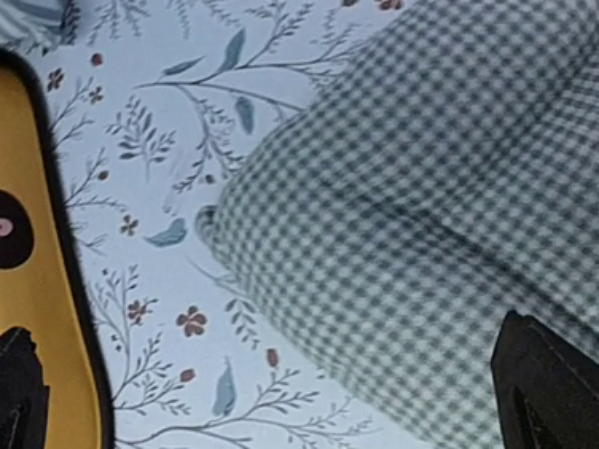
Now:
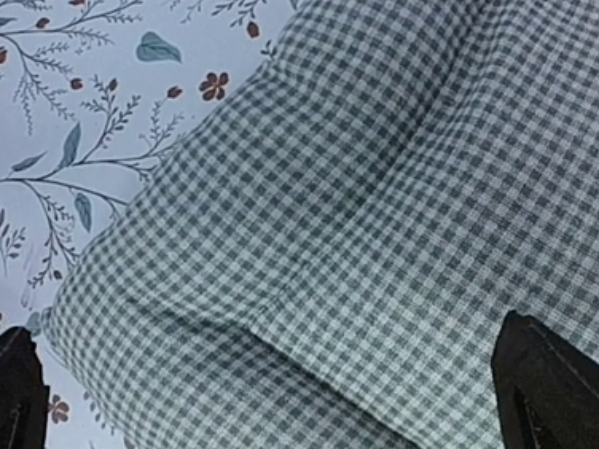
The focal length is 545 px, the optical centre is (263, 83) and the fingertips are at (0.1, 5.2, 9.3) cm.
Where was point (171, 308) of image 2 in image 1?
[366, 193]
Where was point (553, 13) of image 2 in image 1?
out of view
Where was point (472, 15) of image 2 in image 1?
out of view
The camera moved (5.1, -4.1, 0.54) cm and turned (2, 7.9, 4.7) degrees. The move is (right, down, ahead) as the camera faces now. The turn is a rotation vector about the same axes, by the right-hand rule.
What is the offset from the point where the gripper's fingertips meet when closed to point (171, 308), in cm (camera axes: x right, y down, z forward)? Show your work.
In image 1: (366, 193)
Lens distortion: too large to triangulate
Estimated depth ≈ 19.8 cm
Right of the camera ≈ -3.6 cm
Down from the camera ≈ 8.8 cm
Offset = (right, down, depth) - fingertips = (-3.6, 8.8, 19.8) - (0.1, 5.2, 9.3) = (-3.7, 3.6, 10.5) cm
Between the fingers? no
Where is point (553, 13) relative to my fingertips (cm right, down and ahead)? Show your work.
In image 1: out of view, so can't triangulate
Estimated depth ≈ 19.2 cm
Right of the camera ≈ 11.4 cm
Down from the camera ≈ -2.7 cm
Offset = (right, down, depth) - fingertips = (11.4, -2.7, 19.2) - (0.1, 5.2, 9.3) = (11.3, -7.9, 9.9) cm
Between the fingers? no
